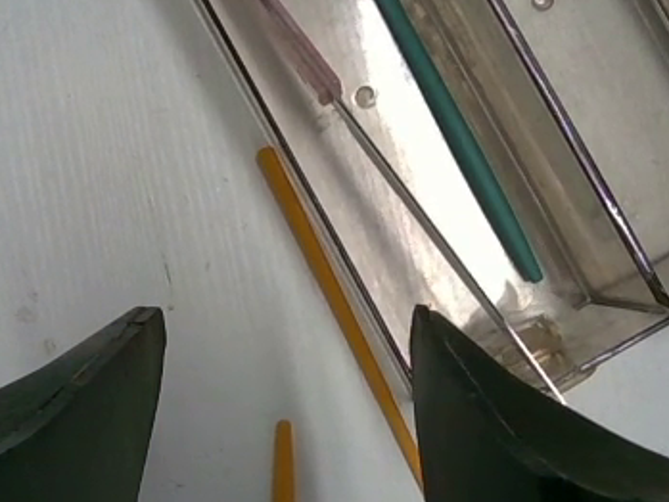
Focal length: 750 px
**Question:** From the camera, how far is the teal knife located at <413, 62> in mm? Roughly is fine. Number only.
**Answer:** 282

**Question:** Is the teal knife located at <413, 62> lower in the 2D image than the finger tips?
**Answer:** no

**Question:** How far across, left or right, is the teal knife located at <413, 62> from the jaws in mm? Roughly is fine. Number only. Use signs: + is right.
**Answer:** +41

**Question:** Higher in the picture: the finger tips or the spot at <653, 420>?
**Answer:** the finger tips

